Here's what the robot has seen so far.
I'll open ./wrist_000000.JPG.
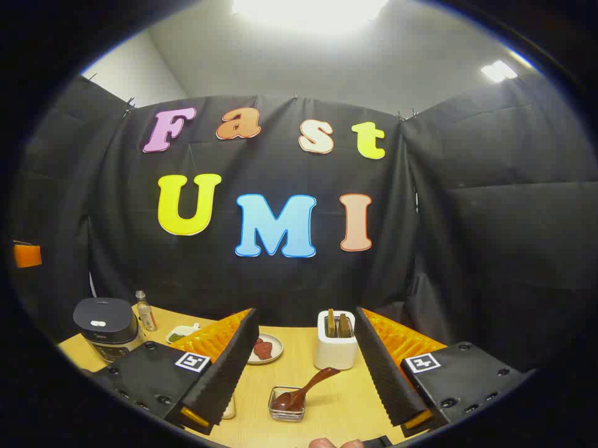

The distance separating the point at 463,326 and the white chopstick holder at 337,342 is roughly 616 mm.
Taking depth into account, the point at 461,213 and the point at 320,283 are 769 mm apart.
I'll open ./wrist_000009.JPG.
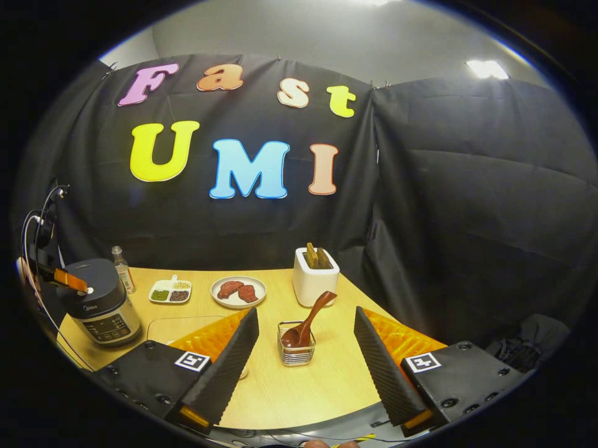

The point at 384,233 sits 1073 mm from the camera.
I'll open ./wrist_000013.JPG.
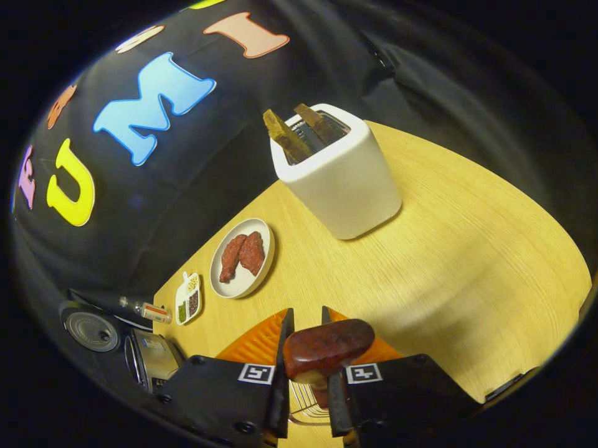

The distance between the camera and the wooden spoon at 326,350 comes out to 66 mm.
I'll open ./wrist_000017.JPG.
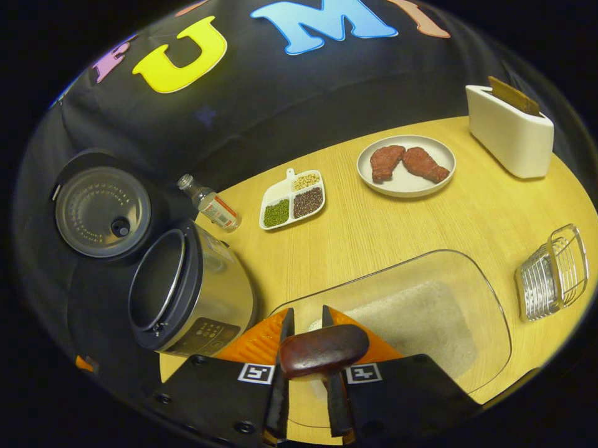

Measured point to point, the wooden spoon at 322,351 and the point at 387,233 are 267 mm apart.
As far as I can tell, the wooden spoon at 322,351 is 65 mm from the camera.
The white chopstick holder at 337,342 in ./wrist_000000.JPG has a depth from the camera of 444 mm.
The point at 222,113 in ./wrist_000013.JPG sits 455 mm from the camera.
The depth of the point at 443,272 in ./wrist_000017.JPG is 207 mm.
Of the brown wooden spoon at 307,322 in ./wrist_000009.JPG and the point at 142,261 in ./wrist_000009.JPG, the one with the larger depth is the point at 142,261 in ./wrist_000009.JPG.
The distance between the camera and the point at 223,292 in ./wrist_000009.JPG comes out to 634 mm.
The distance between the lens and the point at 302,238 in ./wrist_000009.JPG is 1031 mm.
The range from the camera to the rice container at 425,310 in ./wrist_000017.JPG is 180 mm.
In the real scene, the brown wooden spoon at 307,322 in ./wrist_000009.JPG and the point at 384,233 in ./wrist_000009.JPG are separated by 849 mm, point to point.
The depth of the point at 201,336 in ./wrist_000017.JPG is 195 mm.
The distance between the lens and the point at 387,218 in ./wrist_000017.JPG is 312 mm.
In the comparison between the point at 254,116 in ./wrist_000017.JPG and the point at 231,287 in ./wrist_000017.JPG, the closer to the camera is the point at 231,287 in ./wrist_000017.JPG.
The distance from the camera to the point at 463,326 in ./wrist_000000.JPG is 520 mm.
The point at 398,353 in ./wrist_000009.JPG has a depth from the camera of 70 mm.
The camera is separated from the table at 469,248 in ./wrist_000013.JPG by 183 mm.
